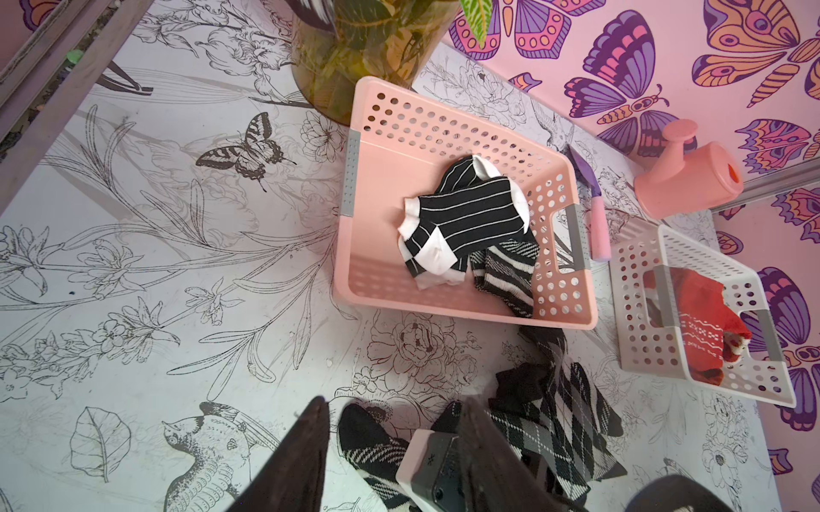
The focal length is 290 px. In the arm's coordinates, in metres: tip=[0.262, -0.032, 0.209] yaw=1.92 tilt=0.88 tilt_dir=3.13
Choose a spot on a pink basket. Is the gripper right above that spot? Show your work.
Pink basket: pixel (408, 137)
Where the gripper would land: (312, 378)
Error right in the image ≈ 0.085 m
Error up in the image ≈ 0.254 m
Image right, in the arm's axes = (cos(yaw), sin(yaw)) = (cos(1.92), sin(1.92)) = (-0.342, 0.940)
Image up, in the arm's axes = (-sin(yaw), cos(yaw)) = (-0.940, -0.342)
Move = error right × image right + error up × image up = 0.085 × (-0.342, 0.940) + 0.254 × (-0.940, -0.342) = (-0.268, -0.007) m
New position = tip + move = (0.262, -0.032) + (-0.268, -0.007) = (-0.006, -0.039) m
Distance to move = √((-0.268)² + (-0.007)²) = 0.268 m
Lined up (within 0.02 m)? 0.268 ≥ 0.02, so no
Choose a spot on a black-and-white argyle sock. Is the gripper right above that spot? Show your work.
Black-and-white argyle sock: pixel (374, 452)
Where the gripper would land: (312, 378)
Error right in the image ≈ 0.051 m
Error up in the image ≈ -0.053 m
Image right, in the arm's axes = (cos(yaw), sin(yaw)) = (cos(1.92), sin(1.92)) = (-0.342, 0.940)
Image up, in the arm's axes = (-sin(yaw), cos(yaw)) = (-0.940, -0.342)
Move = error right × image right + error up × image up = 0.051 × (-0.342, 0.940) + (-0.053) × (-0.940, -0.342) = (0.032, 0.066) m
New position = tip + move = (0.262, -0.032) + (0.032, 0.066) = (0.294, 0.034) m
Distance to move = √(0.032² + 0.066²) = 0.073 m
Lined up (within 0.02 m)? 0.073 ≥ 0.02, so no
